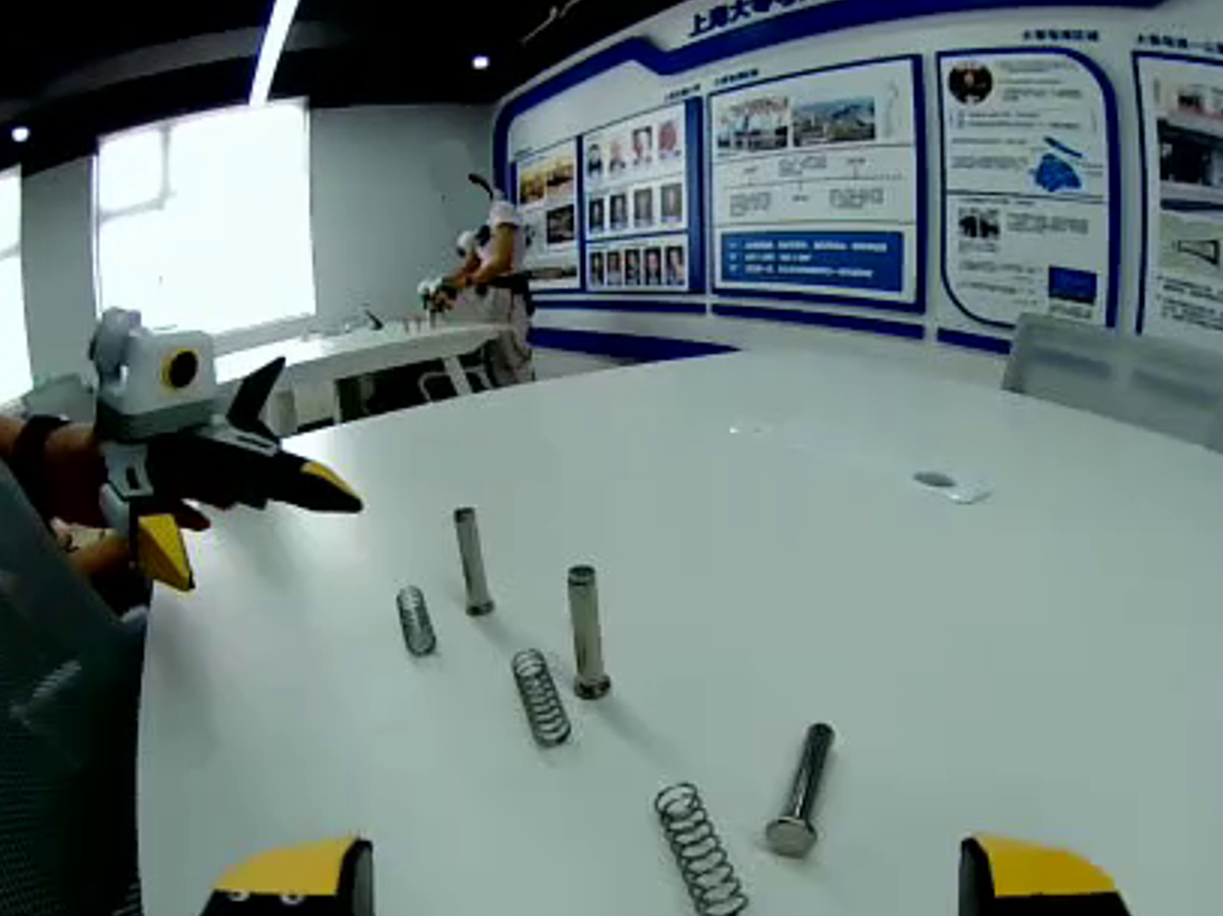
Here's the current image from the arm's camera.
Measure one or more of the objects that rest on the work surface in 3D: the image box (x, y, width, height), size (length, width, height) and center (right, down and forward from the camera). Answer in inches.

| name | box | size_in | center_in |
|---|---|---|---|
| metal pin | [766, 724, 69, 132] | [2.1, 0.6, 0.6] | [2.6, 4.4, 7.3] |

